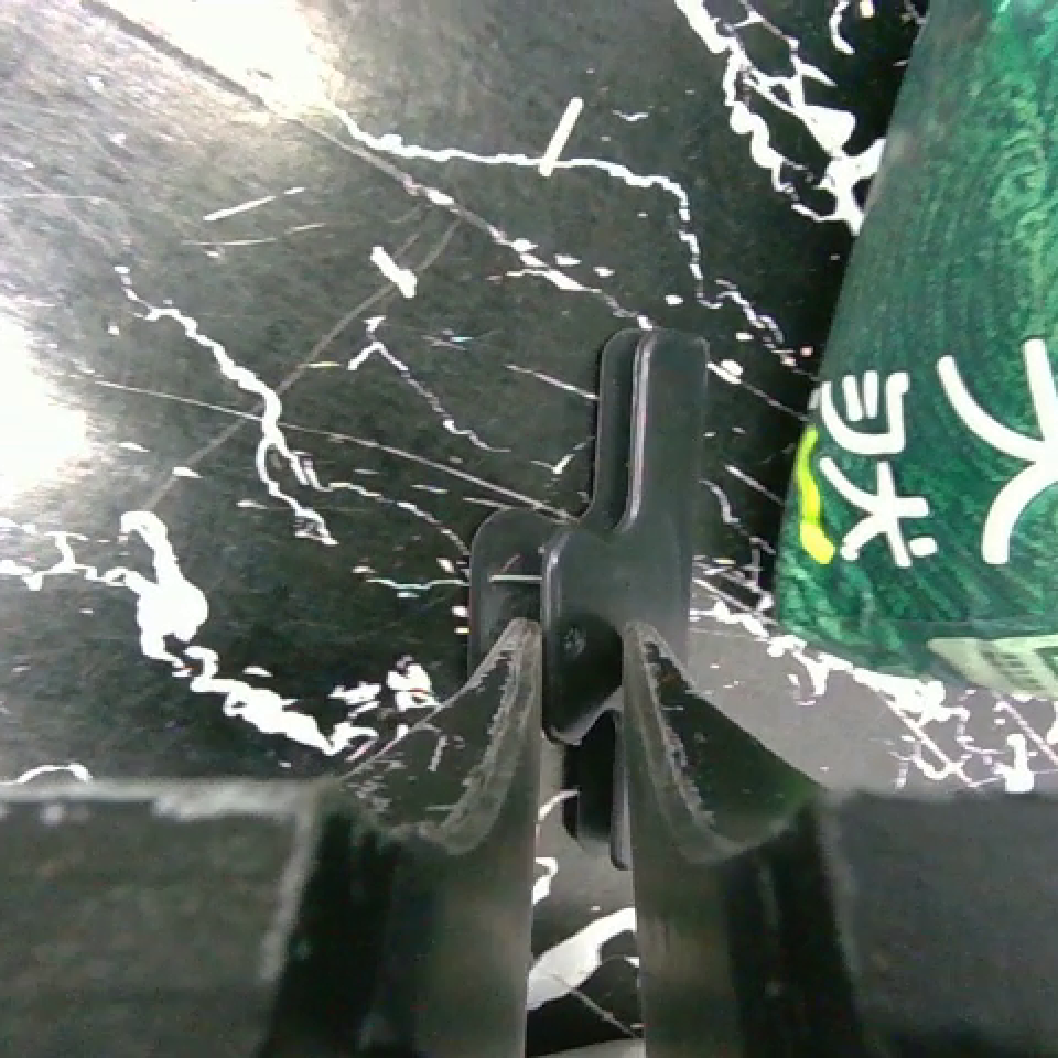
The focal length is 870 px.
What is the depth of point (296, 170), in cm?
12.9
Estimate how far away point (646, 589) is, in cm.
15.8
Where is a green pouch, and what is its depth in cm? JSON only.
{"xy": [1043, 474], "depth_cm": 11.4}
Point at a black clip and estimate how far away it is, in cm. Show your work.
Position in the image: (609, 571)
Endpoints: (471, 584), (688, 602)
Span in the image = sqrt((688 - 471)^2 + (602 - 584)^2) = 218 px
True span: about 4.1 cm
Depth = focal length * true span / span in the image = 870 * 4.1 / 218 = 16.4 cm
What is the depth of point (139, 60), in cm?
11.9
